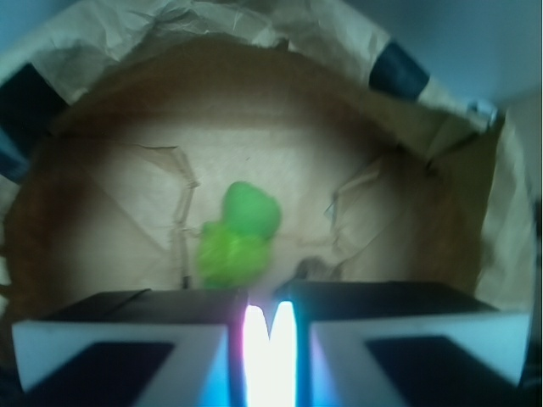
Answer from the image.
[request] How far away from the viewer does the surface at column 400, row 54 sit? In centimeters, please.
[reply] about 9.1 cm
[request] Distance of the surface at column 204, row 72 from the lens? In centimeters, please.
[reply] about 16.4 cm
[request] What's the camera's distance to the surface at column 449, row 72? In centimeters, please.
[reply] about 20.1 cm
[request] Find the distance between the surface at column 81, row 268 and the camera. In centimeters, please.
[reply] about 17.9 cm
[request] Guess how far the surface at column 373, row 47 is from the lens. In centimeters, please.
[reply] about 9.4 cm
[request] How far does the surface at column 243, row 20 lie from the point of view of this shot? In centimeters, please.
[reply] about 11.2 cm
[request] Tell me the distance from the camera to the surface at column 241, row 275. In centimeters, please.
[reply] about 16.5 cm
